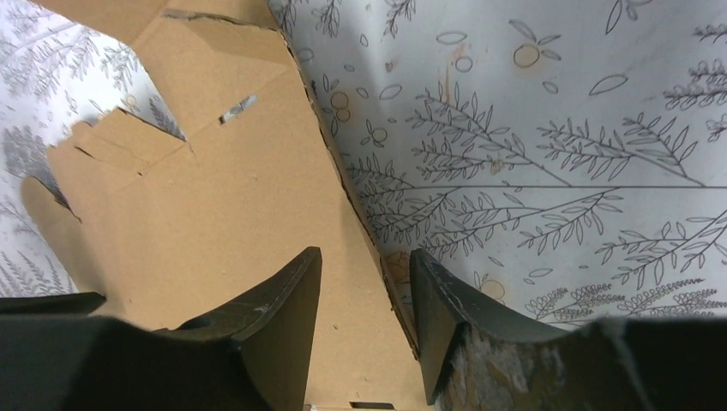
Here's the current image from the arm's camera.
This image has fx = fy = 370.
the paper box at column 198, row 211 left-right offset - 0.101 m left
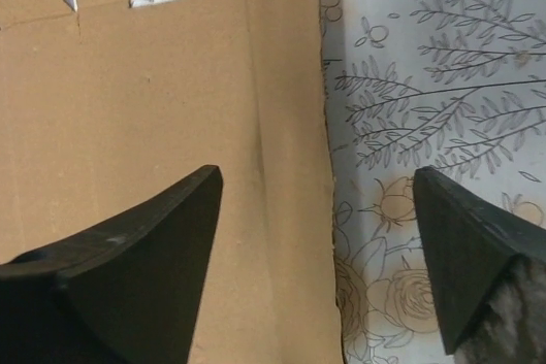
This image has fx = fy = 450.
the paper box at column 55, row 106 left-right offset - 0.130 m left
